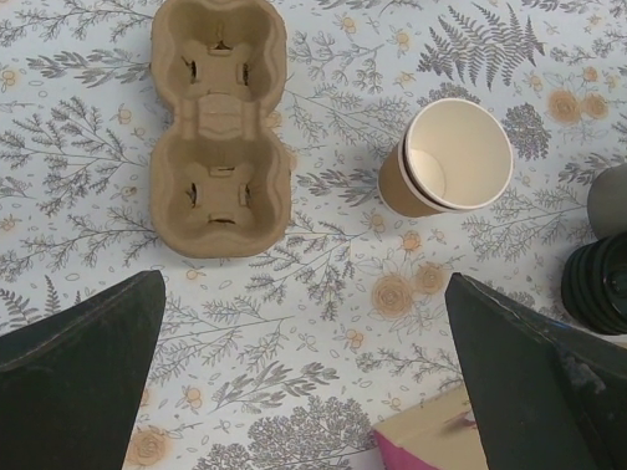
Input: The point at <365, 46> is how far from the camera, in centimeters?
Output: Approx. 48.4 cm.
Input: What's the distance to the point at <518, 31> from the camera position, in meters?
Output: Approx. 0.528 m.
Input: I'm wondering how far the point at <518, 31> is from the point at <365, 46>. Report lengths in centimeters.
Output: Approx. 18.1 cm.
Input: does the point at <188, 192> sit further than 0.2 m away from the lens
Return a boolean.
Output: True
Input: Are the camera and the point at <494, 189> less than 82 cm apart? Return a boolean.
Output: True
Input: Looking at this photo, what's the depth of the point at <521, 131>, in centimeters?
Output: Approx. 50.8 cm.
